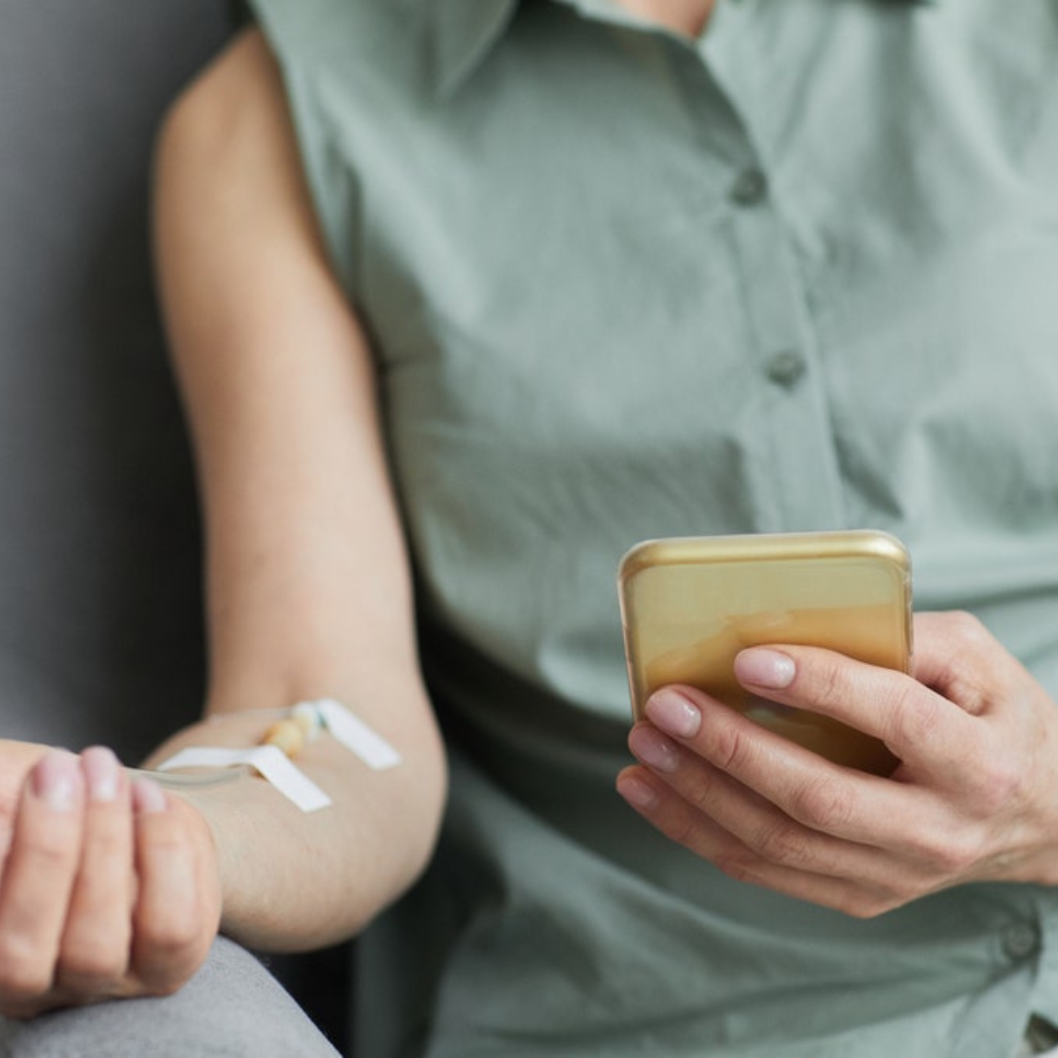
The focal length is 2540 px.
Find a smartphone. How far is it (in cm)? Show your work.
Position in the image: (765, 608)
Edges: (623, 605), (908, 630)
Span in the image = sqrt((908 - 623)^2 + (630 - 605)^2) = 286 px
Real span ≈ 7.1 cm
Depth = focal length * real span / span in the image = 2540 * 7.1 / 286 = 63.1 cm
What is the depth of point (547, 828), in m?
0.847
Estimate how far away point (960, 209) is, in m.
0.820
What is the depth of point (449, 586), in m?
0.841
